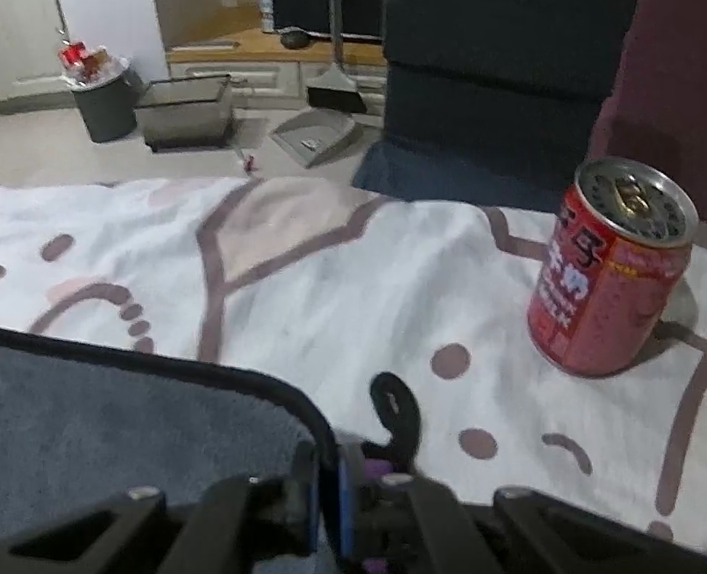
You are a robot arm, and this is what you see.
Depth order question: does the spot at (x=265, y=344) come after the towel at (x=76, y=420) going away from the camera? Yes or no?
Yes.

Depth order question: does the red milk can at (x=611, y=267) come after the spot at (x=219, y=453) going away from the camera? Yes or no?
Yes.

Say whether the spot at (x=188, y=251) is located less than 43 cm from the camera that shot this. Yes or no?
Yes.

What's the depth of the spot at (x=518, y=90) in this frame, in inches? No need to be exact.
About 32 in.

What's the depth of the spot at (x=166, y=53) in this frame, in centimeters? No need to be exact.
About 178 cm.

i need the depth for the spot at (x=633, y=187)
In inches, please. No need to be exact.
About 8 in.

